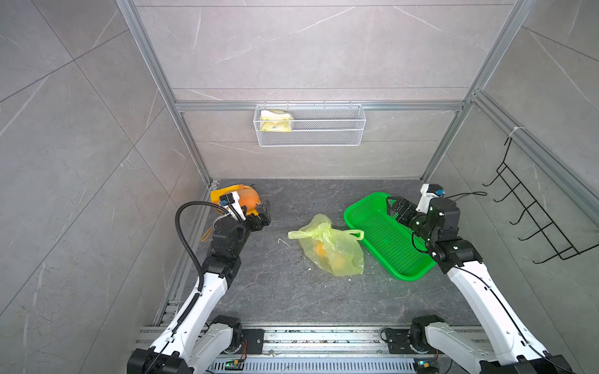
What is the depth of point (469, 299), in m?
0.47
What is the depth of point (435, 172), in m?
1.20
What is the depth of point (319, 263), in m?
0.90
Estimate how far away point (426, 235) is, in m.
0.60
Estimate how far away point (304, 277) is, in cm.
89.5
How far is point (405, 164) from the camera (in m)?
1.20
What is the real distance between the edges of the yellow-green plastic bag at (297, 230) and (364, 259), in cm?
28.5
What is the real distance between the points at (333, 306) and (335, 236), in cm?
26.0
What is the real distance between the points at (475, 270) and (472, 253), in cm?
4.5
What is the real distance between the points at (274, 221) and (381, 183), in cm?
60.5
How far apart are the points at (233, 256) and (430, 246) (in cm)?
49.6
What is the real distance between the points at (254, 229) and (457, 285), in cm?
54.6
